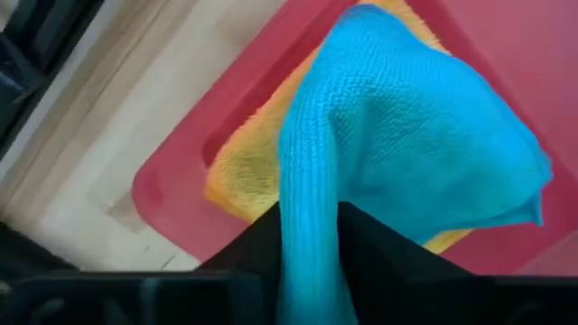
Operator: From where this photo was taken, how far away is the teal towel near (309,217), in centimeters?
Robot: 8.0 centimeters
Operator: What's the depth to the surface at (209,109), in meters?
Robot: 0.180 meters
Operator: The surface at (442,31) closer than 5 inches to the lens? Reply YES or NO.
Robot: NO
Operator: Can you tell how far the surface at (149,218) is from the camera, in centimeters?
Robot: 20.1 centimeters
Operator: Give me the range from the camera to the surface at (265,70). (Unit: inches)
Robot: 6.8 inches
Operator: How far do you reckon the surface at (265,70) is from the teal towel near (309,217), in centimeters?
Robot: 11.9 centimeters
